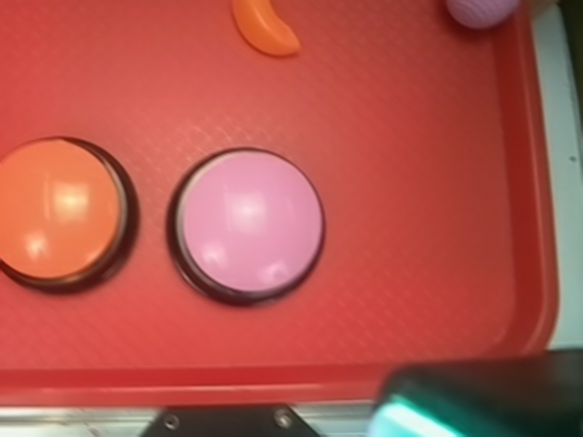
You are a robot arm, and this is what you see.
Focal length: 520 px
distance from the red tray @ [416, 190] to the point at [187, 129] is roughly 137 mm
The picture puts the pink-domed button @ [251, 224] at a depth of 260 mm.
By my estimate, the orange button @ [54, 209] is 245 mm from the camera.
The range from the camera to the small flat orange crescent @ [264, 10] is 310 mm.
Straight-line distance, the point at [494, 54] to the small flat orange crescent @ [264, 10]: 143 mm.
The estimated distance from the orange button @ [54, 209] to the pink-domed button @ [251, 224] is 100 mm.
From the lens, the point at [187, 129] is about 299 mm away.
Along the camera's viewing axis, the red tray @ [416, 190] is 318 mm out.
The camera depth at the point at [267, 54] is 314 mm.
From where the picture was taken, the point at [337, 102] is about 319 mm away.
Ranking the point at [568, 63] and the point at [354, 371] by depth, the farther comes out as the point at [568, 63].
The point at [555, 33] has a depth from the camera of 348 mm.
